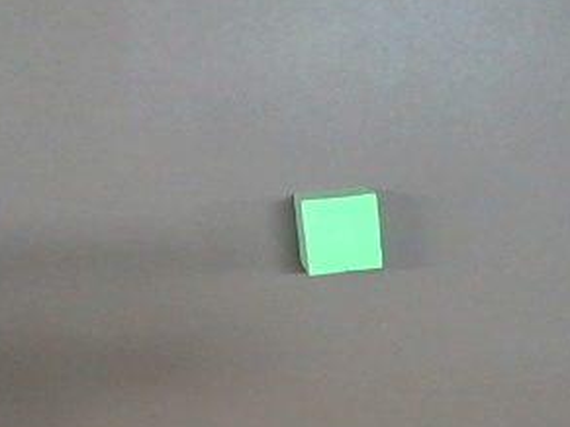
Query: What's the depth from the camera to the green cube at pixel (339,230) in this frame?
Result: Looks like 58.9 centimetres.
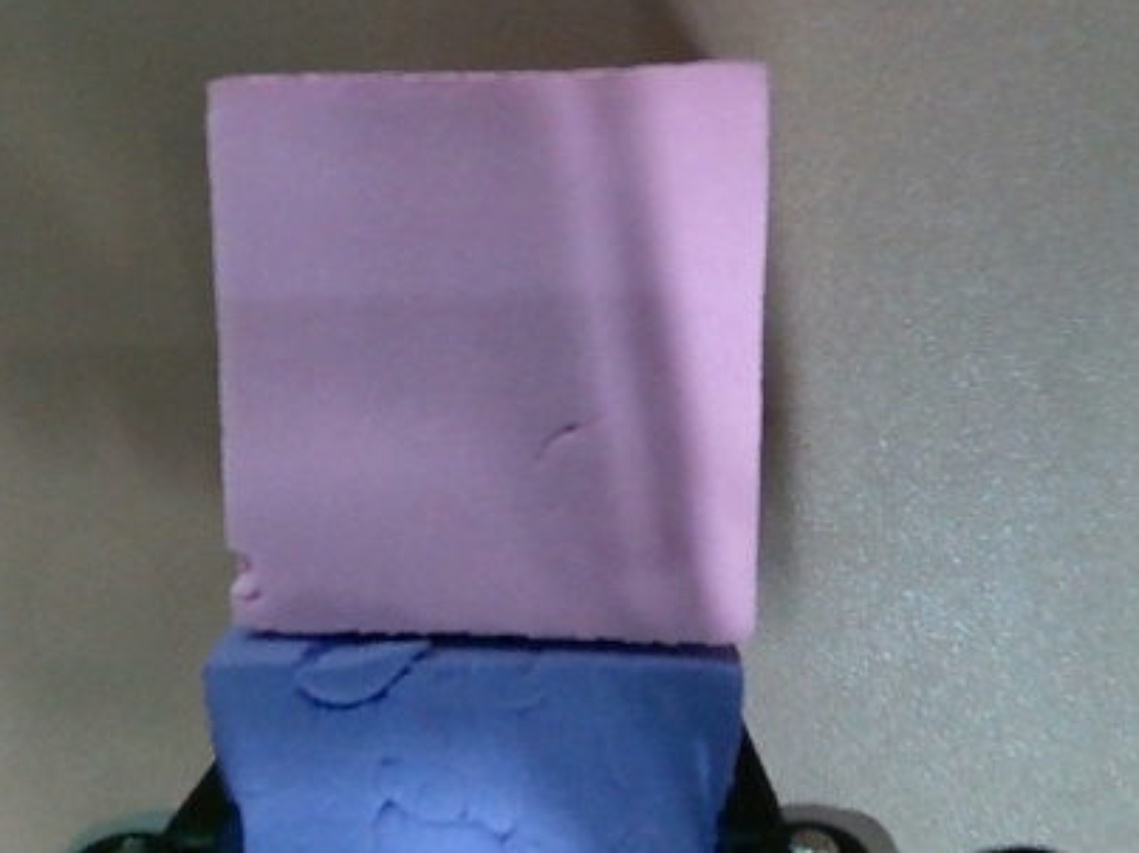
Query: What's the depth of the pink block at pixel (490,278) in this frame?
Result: Looks like 11.6 centimetres.
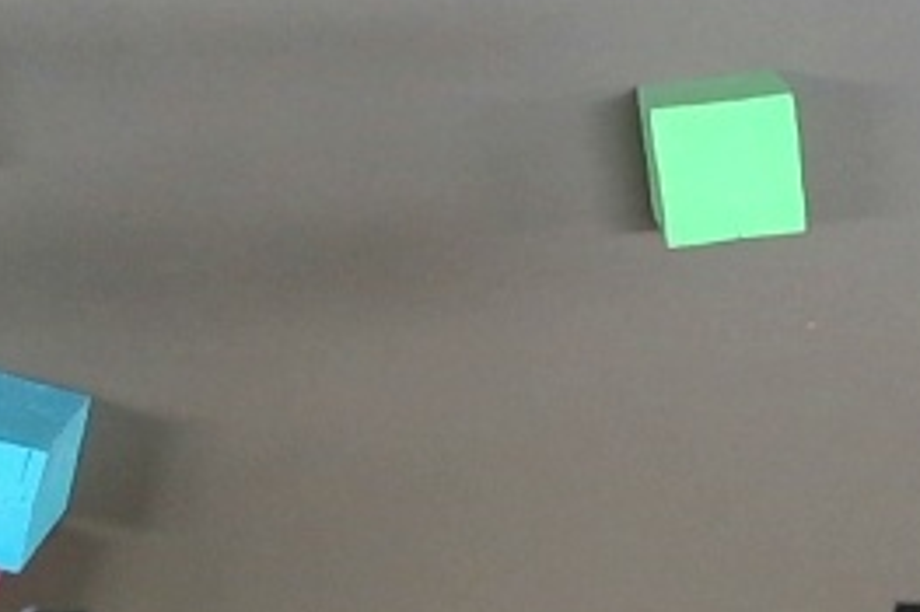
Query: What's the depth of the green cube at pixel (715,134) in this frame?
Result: Looks like 55.2 centimetres.
